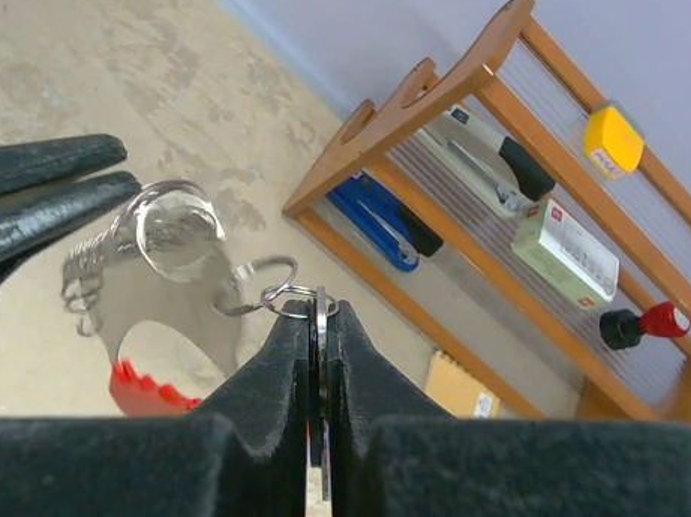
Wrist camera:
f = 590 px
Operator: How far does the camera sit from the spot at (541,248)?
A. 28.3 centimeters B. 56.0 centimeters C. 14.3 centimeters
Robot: B
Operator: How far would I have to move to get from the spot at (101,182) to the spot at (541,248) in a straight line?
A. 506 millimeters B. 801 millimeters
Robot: A
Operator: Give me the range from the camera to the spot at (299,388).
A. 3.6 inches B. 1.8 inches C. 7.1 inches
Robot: A
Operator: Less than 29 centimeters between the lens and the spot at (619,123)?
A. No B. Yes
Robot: A
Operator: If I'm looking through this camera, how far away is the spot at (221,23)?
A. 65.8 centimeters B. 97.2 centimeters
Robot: A
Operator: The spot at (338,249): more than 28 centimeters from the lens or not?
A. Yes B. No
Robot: A
